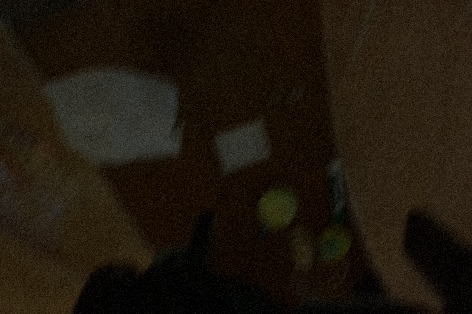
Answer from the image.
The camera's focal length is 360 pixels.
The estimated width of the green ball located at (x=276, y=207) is 6.3 cm.
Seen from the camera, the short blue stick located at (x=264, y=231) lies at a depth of 63.4 cm.
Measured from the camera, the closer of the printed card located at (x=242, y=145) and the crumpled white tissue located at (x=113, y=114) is the crumpled white tissue.
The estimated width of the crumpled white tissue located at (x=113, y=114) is 15.9 cm.
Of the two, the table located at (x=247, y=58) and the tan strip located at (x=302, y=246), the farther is the tan strip.
